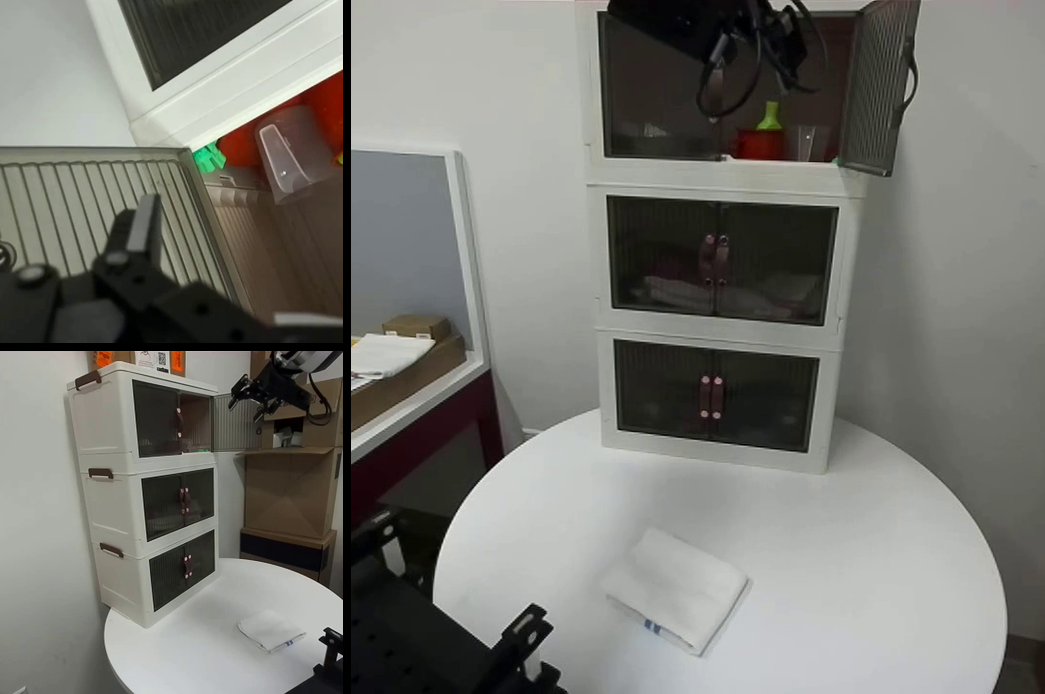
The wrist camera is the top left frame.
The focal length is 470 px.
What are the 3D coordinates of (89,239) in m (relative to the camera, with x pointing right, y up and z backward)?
(-0.051, -0.042, -0.299)

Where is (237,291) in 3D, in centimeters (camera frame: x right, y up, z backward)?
(5.1, -9.2, -36.0)

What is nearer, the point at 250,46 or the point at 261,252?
the point at 250,46

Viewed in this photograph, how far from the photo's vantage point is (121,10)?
440mm

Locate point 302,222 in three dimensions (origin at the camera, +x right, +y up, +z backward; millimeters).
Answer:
(174, -68, -617)

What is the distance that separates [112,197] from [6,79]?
700mm

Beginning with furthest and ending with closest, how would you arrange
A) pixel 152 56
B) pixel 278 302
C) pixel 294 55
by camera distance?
pixel 278 302
pixel 152 56
pixel 294 55

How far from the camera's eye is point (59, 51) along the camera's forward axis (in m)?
0.871

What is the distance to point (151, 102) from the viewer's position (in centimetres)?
41.7

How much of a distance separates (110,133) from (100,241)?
51.1cm

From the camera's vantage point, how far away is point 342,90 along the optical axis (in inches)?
15.47

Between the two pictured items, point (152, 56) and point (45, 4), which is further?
point (45, 4)

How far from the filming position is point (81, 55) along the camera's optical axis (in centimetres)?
84.4

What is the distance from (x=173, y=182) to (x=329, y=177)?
15.9 centimetres

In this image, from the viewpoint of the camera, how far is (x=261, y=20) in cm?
37.2

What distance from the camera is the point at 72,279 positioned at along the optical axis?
0.382 feet

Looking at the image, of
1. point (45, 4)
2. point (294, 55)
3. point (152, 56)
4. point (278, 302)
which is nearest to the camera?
point (294, 55)

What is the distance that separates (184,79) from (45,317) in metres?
0.324

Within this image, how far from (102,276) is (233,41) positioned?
302 millimetres

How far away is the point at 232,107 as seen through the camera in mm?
375

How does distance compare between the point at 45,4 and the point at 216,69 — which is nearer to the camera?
the point at 216,69

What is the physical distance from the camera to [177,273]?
0.331 metres

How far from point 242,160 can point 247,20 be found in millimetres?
183
